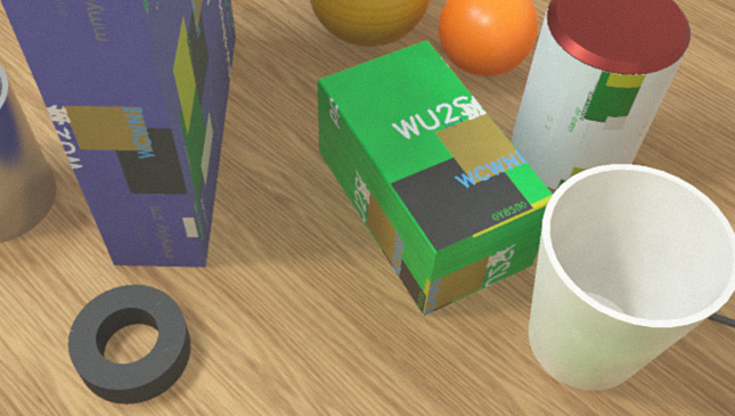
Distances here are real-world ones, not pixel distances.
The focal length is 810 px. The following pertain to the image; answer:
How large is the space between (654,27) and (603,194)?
0.314 ft

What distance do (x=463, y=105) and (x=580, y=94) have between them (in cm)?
6.2

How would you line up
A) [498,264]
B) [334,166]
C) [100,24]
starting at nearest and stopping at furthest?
[100,24] < [498,264] < [334,166]

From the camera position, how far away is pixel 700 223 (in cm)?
38.3

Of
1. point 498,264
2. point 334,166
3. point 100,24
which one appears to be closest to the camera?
point 100,24

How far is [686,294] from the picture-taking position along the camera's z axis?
39.5 centimetres

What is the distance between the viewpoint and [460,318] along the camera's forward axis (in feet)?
1.467

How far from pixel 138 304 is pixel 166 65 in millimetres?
138

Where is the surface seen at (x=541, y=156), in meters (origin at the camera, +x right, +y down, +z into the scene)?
(0.102, -0.030, 0.481)

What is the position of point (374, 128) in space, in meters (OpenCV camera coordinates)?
(0.004, -0.043, 0.439)

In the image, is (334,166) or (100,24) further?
(334,166)

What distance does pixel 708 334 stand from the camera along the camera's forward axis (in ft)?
1.467

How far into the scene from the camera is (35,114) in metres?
0.522

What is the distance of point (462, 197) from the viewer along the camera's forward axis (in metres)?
0.414

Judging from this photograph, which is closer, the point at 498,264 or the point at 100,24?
the point at 100,24

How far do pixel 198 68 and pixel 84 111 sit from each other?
8.9cm

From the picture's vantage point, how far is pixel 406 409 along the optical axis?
1.363ft

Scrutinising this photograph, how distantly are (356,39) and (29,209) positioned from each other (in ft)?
0.756

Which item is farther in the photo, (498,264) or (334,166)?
(334,166)

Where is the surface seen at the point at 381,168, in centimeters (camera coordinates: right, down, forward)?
(0.7, -2.1, 42.3)

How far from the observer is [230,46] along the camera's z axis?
0.545 metres

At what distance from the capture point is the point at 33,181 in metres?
0.454

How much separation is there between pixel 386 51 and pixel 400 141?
15.1cm
